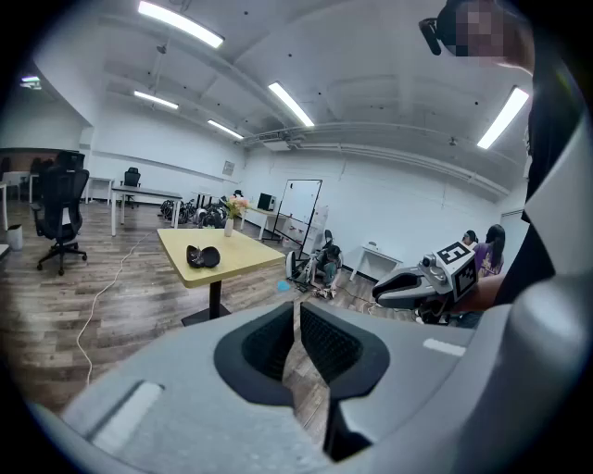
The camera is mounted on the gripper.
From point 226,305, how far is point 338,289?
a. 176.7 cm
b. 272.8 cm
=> a
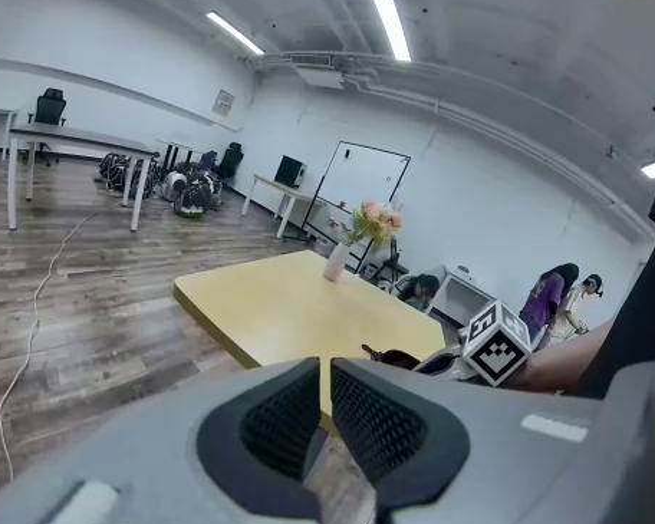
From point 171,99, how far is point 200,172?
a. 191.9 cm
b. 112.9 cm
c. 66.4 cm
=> a
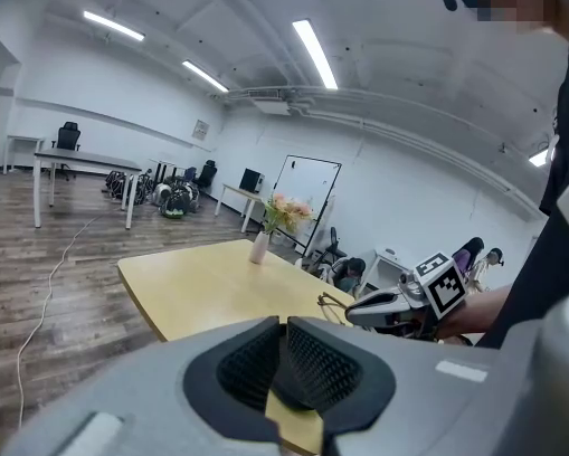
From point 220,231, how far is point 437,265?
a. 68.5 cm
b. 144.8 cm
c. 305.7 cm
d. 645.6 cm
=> c
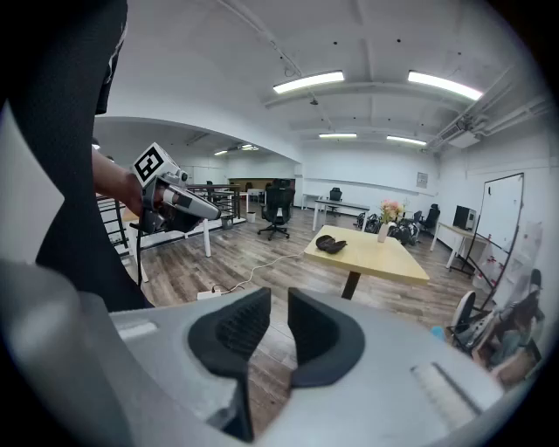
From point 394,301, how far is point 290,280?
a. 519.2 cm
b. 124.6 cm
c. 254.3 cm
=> b
